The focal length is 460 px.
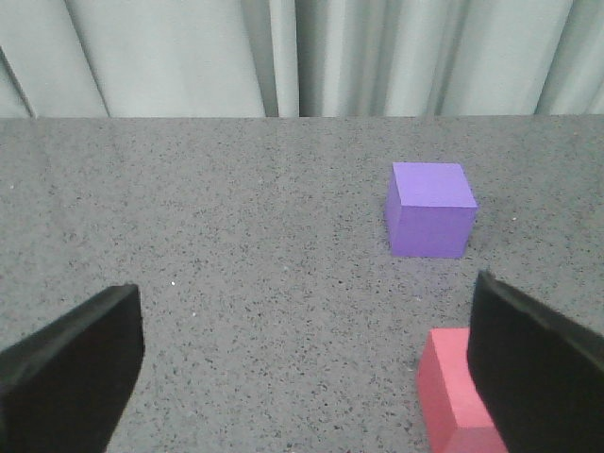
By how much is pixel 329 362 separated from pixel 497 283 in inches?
10.15

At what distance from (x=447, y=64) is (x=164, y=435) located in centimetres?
51.7

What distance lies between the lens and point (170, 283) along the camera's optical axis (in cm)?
38.5

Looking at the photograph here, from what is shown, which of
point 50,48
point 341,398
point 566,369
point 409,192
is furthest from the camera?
point 50,48

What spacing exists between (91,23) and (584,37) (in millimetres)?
570

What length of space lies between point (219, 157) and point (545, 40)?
0.399 metres

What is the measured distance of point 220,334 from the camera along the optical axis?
1.141 feet

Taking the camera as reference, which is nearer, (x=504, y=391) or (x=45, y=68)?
(x=504, y=391)

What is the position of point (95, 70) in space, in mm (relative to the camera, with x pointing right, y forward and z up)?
(-247, 557, 161)

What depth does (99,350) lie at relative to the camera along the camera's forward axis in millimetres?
78

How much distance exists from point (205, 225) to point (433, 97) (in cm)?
35.3

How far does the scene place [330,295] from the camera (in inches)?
14.80

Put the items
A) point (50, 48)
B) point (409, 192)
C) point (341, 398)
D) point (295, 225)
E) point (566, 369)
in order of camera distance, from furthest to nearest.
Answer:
point (50, 48) > point (295, 225) > point (409, 192) > point (341, 398) > point (566, 369)

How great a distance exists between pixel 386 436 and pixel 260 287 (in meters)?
0.147

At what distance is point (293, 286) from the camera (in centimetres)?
38.3

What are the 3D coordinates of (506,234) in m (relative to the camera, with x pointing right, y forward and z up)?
(0.189, 0.433, -0.027)

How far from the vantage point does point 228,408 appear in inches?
12.03

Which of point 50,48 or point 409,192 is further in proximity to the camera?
point 50,48

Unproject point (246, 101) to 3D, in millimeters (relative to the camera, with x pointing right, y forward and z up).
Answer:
(-70, 582, 131)

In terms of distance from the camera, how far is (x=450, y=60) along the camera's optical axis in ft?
1.933

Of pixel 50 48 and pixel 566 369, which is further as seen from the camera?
pixel 50 48

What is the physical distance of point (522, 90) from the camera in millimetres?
582

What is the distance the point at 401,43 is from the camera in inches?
21.92
